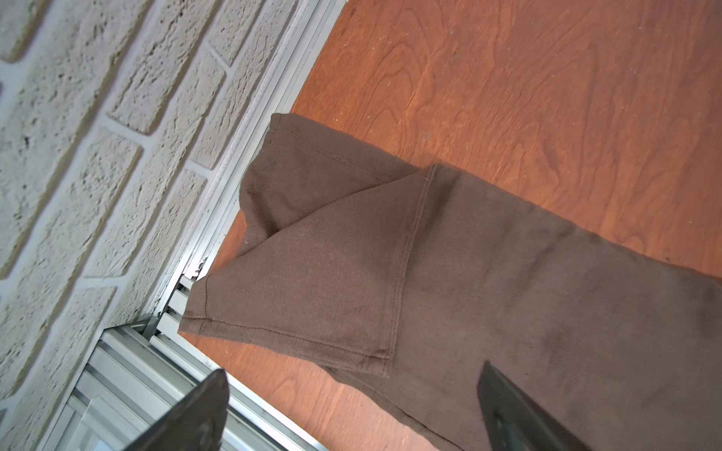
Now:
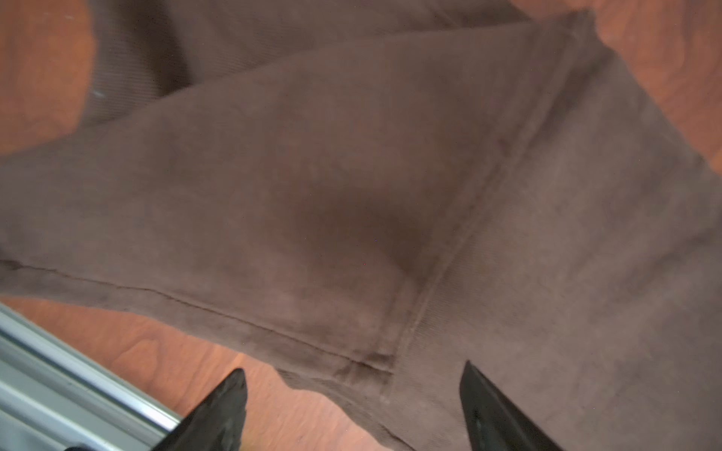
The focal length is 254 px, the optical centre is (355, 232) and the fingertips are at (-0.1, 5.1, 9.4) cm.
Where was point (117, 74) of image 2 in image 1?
[255, 232]
